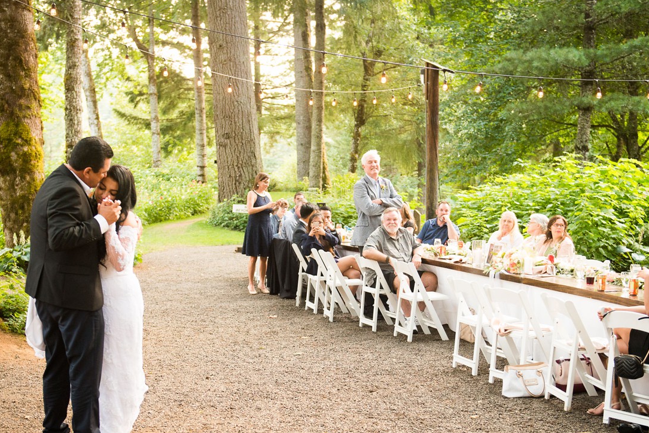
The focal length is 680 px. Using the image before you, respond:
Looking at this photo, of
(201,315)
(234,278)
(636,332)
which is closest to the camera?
(636,332)

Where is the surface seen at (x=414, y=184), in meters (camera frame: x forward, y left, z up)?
(28.77, -3.79, 1.35)

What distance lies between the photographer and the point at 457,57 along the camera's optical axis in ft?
60.3

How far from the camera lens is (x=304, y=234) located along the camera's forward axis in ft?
31.4

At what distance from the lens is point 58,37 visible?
19219mm

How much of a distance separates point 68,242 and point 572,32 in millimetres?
15658

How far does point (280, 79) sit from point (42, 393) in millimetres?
24395

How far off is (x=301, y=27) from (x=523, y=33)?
6.98 m

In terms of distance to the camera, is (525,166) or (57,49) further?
(57,49)

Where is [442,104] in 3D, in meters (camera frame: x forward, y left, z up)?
(20.30, -3.52, 3.33)

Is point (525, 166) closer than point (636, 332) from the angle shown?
No

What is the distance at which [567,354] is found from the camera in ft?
18.3

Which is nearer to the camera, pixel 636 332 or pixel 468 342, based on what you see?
pixel 636 332

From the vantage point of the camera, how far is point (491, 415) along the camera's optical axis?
4.90 meters

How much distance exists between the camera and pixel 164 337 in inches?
296

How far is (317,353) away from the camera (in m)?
6.82

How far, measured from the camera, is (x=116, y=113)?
1080 inches

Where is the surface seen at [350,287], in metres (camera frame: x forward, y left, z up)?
(8.86, -0.34, -0.94)

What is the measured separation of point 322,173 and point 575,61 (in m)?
10.8

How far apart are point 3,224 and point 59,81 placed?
36956mm

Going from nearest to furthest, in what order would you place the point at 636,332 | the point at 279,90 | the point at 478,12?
the point at 636,332
the point at 478,12
the point at 279,90

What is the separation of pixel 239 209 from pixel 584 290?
18.6 feet

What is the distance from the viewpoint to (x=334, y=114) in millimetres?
25481
